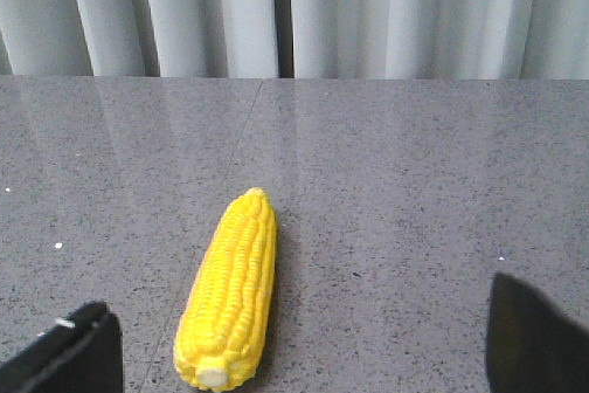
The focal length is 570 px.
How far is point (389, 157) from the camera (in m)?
0.543
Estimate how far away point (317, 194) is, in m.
0.494
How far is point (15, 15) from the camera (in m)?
0.720
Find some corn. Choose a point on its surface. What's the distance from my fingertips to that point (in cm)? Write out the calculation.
Where the fingertips would meet: pixel (311, 339), depth: about 11.7 cm
Corn: pixel (219, 346), depth: about 30.4 cm
Forward = object depth - fingertip depth = 30.4 - 11.7 = 18.7 cm
Right of the fingertips: about -4.4 cm
Down from the fingertips: about 5.5 cm
Straight-line distance = sqrt(forward^2 + right^2 + down^2) = sqrt(18.7^2 + (-4.4)^2 + 5.5^2) = 20.0 cm
